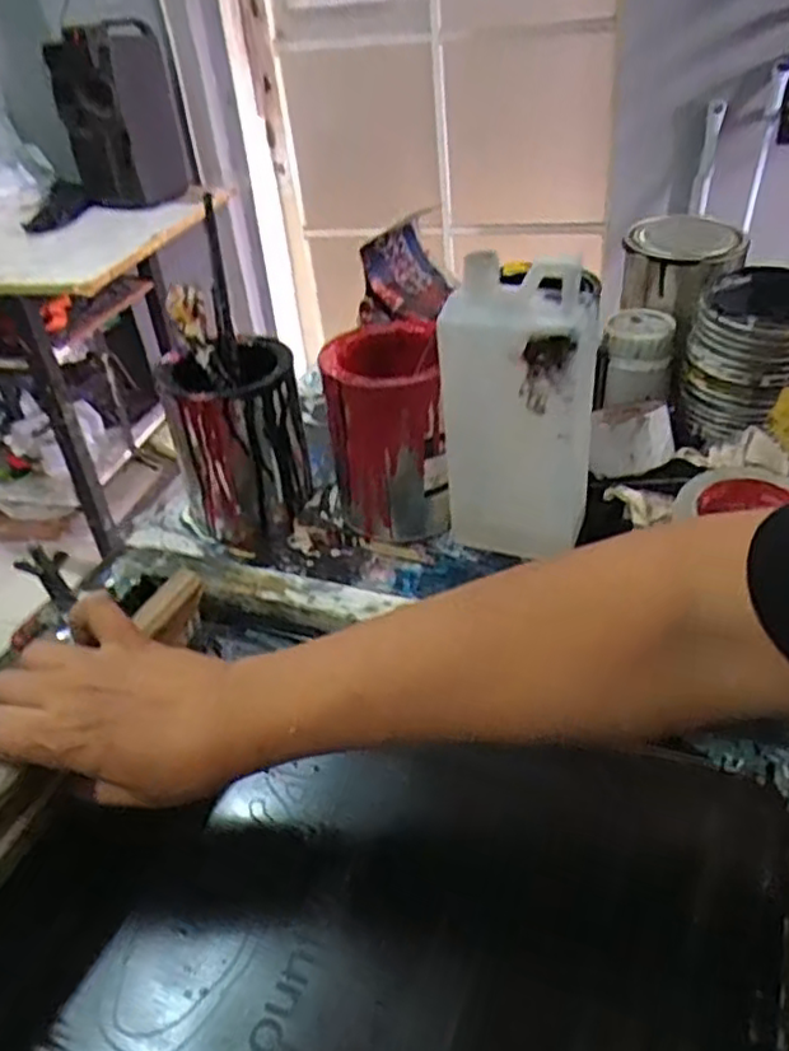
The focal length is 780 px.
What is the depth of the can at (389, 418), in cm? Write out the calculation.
Opposite edges: (376, 323), (397, 543)
True size ~ 17.6 cm
Size in the image = sqrt((397 - 376)**2 + (543 - 323)**2) = 221 px
Distance = focal length * true size / size in the image = 780 * 17.6 / 221 = 62.1 cm
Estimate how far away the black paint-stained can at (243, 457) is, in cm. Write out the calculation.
Opposite edges: (238, 340), (287, 540)
True size ~ 17.4 cm
Size in the image = sqrt((287 - 238)**2 + (540 - 340)**2) = 206 px
Distance = focal length * true size / size in the image = 780 * 17.4 / 206 = 65.9 cm
